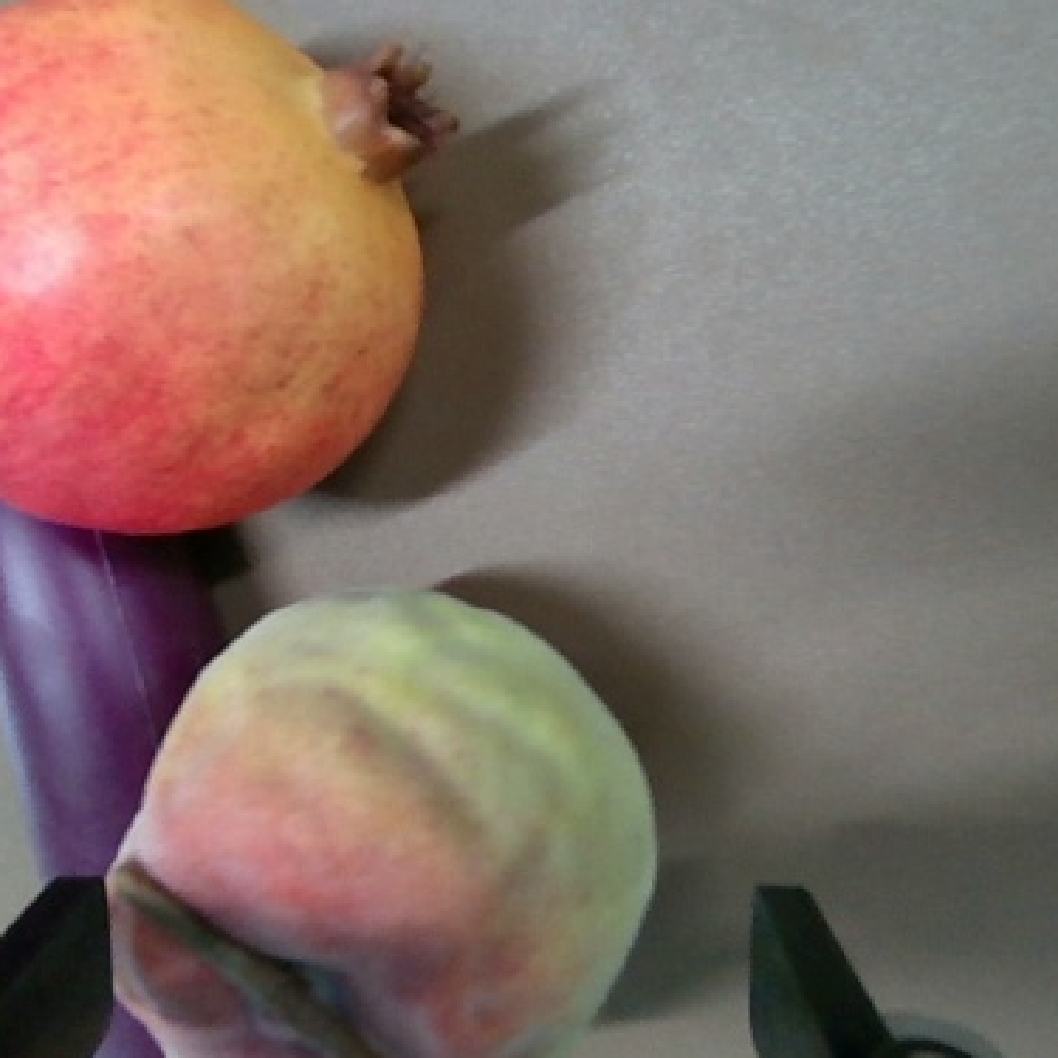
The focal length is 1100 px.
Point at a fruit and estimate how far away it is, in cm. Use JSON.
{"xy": [382, 876], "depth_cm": 12.9}
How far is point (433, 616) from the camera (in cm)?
15.0
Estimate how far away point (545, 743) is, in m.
0.141
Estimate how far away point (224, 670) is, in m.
0.146
